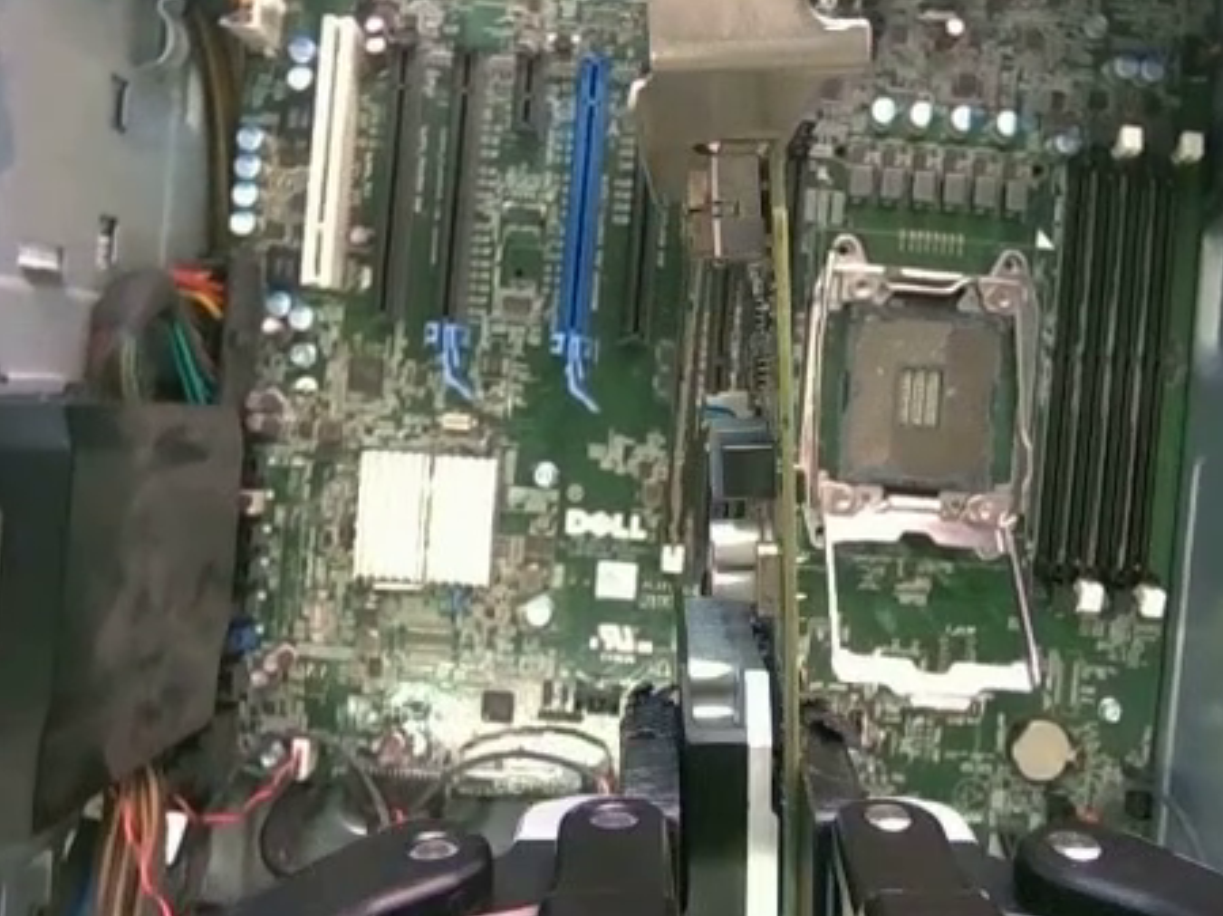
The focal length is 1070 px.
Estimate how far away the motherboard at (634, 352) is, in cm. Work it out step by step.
Physical size ~ 30.4 cm
Endpoints: (265, 324), (1183, 395)
Apparent size = sqrt((1183 - 265)**2 + (395 - 324)**2) = 921 px
Depth = focal length * physical size / apparent size = 1070 * 30.4 / 921 = 35.3 cm
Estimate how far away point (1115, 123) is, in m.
0.356
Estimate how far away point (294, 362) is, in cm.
35.0
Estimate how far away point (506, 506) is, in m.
0.354
